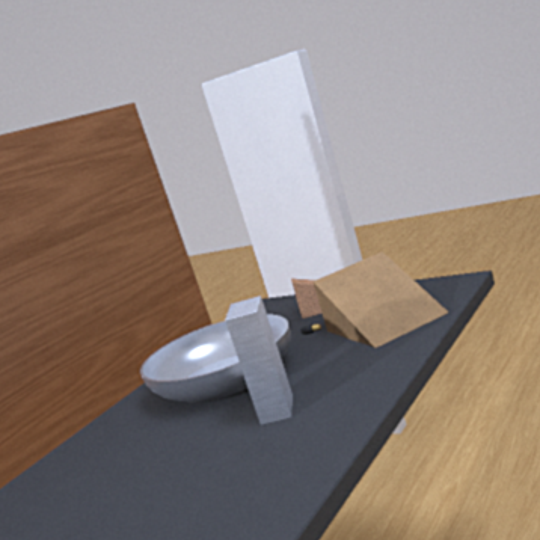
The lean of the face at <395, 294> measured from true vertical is 59 deg.
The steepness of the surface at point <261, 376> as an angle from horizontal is 90 deg.
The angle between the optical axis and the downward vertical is 77 deg.
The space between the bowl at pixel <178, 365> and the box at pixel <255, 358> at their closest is 2.7 centimeters.
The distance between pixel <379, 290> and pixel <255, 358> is 33.9 centimeters.
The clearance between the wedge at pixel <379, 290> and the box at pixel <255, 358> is 16.5 centimeters.
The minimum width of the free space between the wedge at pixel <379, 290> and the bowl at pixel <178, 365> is 7.8 centimeters.
